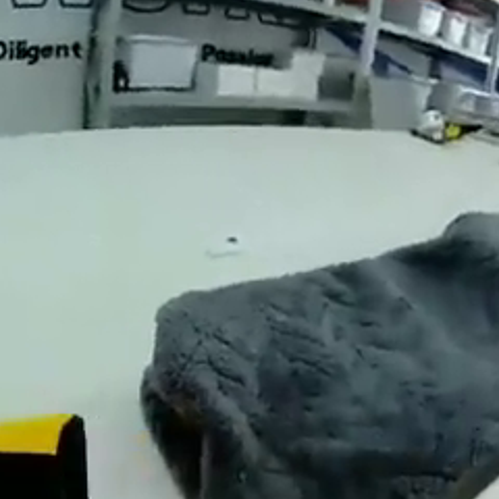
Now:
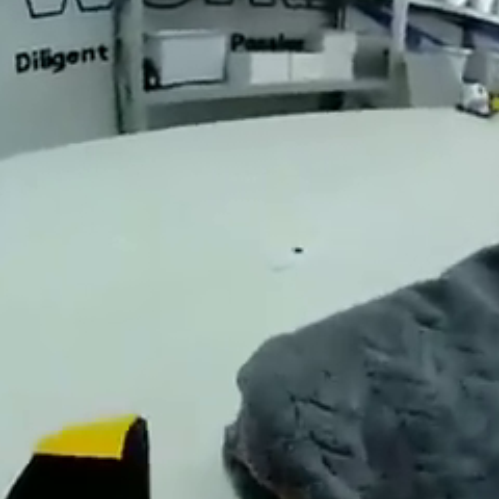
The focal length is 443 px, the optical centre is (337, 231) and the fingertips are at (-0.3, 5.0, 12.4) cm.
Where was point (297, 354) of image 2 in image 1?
[208, 304]
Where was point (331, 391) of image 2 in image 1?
[232, 329]
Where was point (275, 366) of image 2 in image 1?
[186, 309]
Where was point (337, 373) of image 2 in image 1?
[241, 319]
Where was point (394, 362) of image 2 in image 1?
[293, 322]
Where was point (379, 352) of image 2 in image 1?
[280, 312]
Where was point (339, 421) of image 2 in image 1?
[237, 356]
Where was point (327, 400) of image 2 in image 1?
[228, 336]
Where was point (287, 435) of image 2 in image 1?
[187, 356]
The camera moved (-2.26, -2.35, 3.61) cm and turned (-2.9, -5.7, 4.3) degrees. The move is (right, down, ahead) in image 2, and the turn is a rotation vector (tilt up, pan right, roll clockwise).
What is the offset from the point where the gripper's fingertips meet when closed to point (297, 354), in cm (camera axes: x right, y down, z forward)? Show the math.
Match in image 1: (208, 304)
Lens distortion: small
Without the rotation = (208, 304) rotated by (2.9, 5.7, -4.3) degrees = (260, 287)
Disparity in y = 287 - 354 = -67 px
Pixels from centre = 287 - 231 = 56 px
Depth = (focal length * move down - pixels from centre * move ahead) / disparity = (443 * (-2.35) - 56 * 3.61) / (-67) = (-1041.05 - 202.16) / (-67) = -1243.21 / (-67) = 18.6 cm
Right of the camera: about -1.7 cm
Down from the camera: about 5.3 cm
From the fingertips = (right, down, depth) - fingertips = (-1.7, 5.3, 18.6) - (-0.3, 5.0, 12.4) = (-1.4, 0.3, 6.2) cm
Between the fingers? no
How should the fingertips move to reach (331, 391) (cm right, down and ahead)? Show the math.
Match in image 1: (232, 329)
Lens distortion: small
Without the rotation = (232, 329) rotated by (2.9, 5.7, -4.3) degrees = (285, 310)
Disparity in y = 310 - 391 = -81 px
Pixels from centre = 310 - 231 = 79 px
Depth = (focal length * move down - pixels from centre * move ahead) / disparity = (443 * (-2.35) - 79 * 3.61) / (-81) = (-1041.05 - 285.19) / (-81) = -1326.24 / (-81) = 16.4 cm
Right of the camera: about -0.2 cm
Down from the camera: about 6.2 cm
From the fingertips = (right, down, depth) - fingertips = (-0.2, 6.2, 16.4) - (-0.3, 5.0, 12.4) = (0.1, 1.2, 4.0) cm
Between the fingers? no
